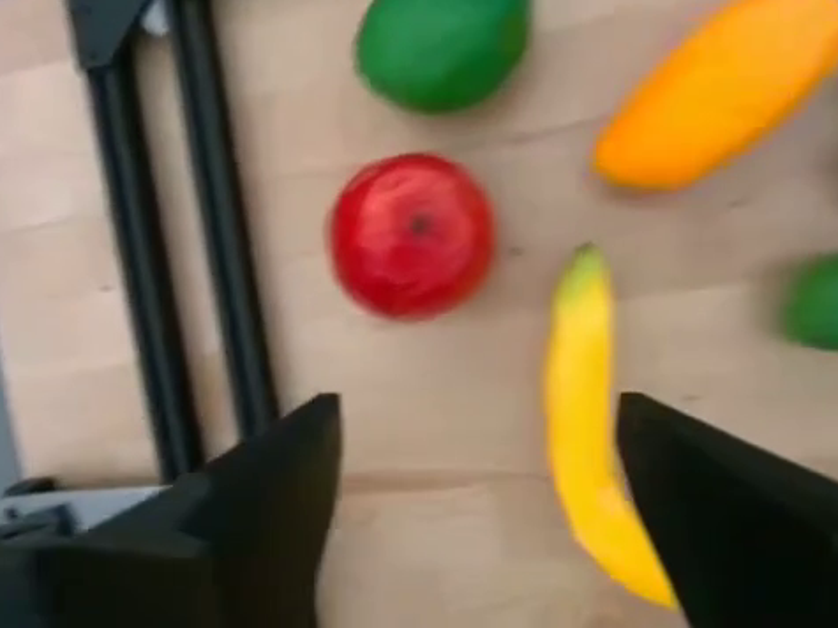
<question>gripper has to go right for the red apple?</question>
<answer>nope</answer>
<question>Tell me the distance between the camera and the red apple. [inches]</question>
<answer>9.5 inches</answer>
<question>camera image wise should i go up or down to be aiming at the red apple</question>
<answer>up</answer>
